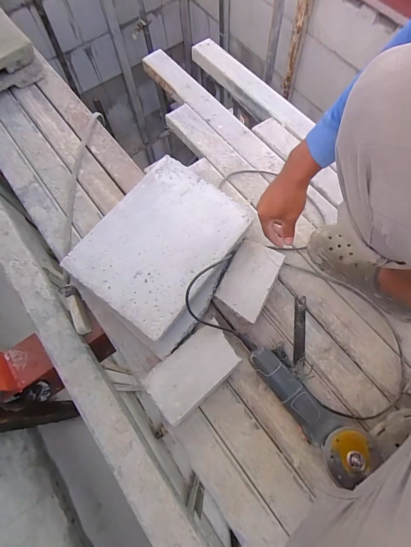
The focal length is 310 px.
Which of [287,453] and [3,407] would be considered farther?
[3,407]

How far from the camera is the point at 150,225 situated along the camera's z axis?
2.200 feet

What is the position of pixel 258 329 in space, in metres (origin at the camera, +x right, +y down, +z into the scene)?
(0.118, 0.125, 0.687)

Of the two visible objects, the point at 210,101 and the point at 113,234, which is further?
the point at 210,101

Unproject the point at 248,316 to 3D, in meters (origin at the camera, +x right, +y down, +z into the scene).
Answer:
(0.091, 0.092, 0.652)

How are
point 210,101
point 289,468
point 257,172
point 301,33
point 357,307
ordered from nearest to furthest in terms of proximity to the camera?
point 289,468, point 357,307, point 257,172, point 210,101, point 301,33

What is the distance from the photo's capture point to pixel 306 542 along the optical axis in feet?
1.08

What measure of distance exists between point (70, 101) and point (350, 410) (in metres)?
1.16

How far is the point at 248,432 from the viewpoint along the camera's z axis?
61.2cm

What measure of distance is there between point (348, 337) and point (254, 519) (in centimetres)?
40.1

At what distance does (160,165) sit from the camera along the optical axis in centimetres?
71.9

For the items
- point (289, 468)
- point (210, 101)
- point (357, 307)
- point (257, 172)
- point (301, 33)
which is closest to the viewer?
point (289, 468)

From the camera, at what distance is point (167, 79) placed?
0.98 m

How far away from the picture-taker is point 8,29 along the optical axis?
3.357ft

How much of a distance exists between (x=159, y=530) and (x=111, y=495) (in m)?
0.42

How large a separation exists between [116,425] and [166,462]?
131.8 cm

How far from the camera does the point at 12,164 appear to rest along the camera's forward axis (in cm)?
89.7

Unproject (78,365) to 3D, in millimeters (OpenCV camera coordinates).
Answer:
(-280, 203, 679)

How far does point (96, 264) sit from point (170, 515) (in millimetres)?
500

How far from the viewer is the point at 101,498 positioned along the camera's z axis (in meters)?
0.87

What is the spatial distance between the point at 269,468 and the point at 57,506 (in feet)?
1.72

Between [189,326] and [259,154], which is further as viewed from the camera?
[259,154]

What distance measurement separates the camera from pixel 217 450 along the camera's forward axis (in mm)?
597
